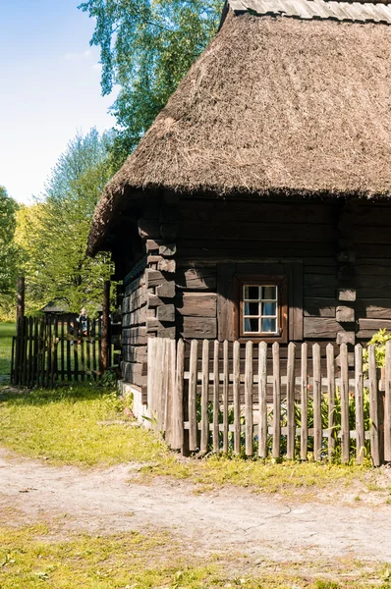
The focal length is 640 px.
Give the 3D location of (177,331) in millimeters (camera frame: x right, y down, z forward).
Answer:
(-265, 537, 9266)

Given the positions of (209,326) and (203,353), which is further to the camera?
(209,326)

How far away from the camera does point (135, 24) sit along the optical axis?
2111 centimetres

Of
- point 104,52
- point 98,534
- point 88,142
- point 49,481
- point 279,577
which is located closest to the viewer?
point 279,577

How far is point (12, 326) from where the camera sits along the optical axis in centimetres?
4912

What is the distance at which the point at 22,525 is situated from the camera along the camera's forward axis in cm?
492

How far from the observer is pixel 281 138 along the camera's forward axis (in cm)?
929

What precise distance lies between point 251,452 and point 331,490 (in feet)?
3.71

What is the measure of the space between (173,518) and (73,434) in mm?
3893

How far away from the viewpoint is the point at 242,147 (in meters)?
9.07

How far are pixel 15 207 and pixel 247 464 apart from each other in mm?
38709

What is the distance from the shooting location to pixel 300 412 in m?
7.23

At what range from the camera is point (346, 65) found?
36.8 feet

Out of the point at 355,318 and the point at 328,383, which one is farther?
the point at 355,318

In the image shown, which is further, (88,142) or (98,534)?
(88,142)

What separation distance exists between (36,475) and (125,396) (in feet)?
16.0

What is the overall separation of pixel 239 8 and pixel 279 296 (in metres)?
6.01

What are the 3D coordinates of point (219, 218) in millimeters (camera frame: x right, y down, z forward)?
(359, -1134, 9477)

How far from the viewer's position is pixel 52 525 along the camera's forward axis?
492 cm

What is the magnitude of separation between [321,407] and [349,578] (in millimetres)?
3405

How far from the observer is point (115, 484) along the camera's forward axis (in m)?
6.23

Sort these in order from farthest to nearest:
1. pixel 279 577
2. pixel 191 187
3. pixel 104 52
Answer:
pixel 104 52 > pixel 191 187 > pixel 279 577

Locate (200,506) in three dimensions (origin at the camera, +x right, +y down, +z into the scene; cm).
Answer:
(5, 182, 546)
